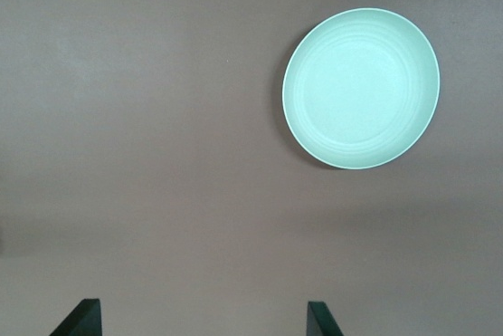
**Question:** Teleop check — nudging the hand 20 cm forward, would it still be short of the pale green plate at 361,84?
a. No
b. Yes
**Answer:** b.

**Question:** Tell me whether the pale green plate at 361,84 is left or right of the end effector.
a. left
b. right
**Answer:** b.

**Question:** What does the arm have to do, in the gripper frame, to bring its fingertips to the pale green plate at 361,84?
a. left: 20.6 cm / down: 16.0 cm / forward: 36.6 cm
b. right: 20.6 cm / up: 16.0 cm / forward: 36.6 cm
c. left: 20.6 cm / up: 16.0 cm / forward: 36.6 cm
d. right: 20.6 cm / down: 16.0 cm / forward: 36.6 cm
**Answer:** b.

